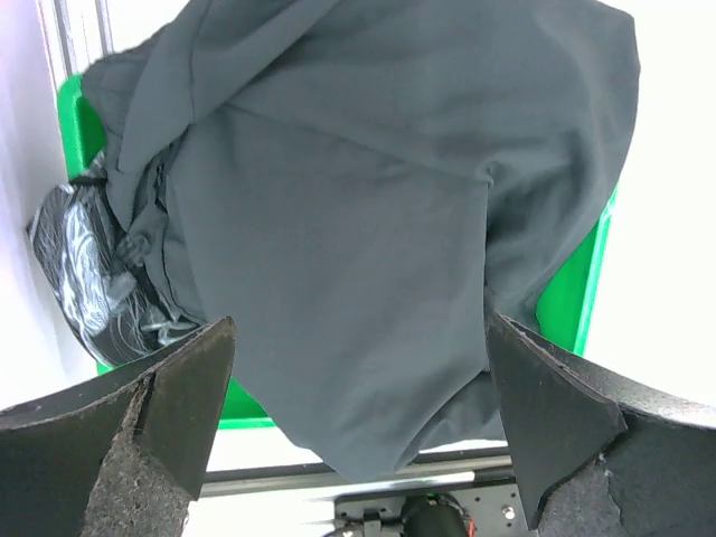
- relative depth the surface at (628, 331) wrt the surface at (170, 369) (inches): 13.3
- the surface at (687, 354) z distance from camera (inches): 17.9
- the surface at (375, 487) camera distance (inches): 17.5
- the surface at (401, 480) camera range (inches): 17.6
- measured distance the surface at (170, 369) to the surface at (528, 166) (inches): 9.2
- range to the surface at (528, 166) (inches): 10.3
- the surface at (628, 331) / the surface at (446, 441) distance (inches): 9.2
